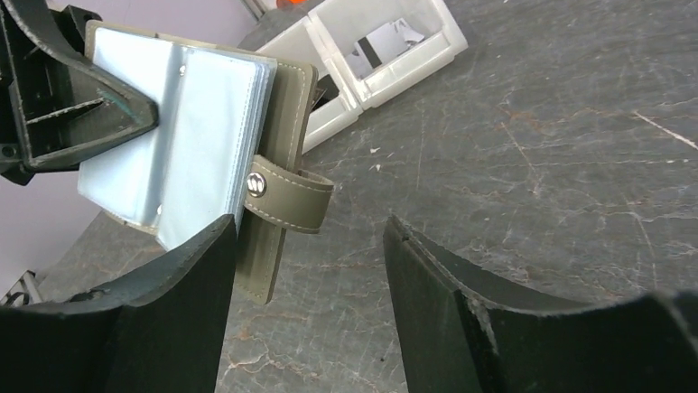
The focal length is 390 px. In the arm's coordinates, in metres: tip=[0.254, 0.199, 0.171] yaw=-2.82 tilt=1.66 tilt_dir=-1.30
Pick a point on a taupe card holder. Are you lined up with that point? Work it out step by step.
Taupe card holder: pixel (288, 191)
Spot straight below the gripper: (309, 221)
Offset right in the image ≈ -0.003 m
Offset up in the image ≈ 0.007 m
Image right, in the arm's axes = (cos(yaw), sin(yaw)) = (cos(-2.82), sin(-2.82)) = (-0.949, -0.316)
Image up, in the arm's axes = (-sin(yaw), cos(yaw)) = (0.316, -0.949)
Move = offset right × image right + offset up × image up = -0.003 × (-0.949, -0.316) + 0.007 × (0.316, -0.949) = (0.005, -0.006) m
New position = tip + move = (0.254, 0.199) + (0.005, -0.006) = (0.259, 0.193) m
Distance to move = √(0.005² + (-0.006)²) = 0.008 m
Lined up (within 0.02 m)? 0.008 < 0.02, so yes
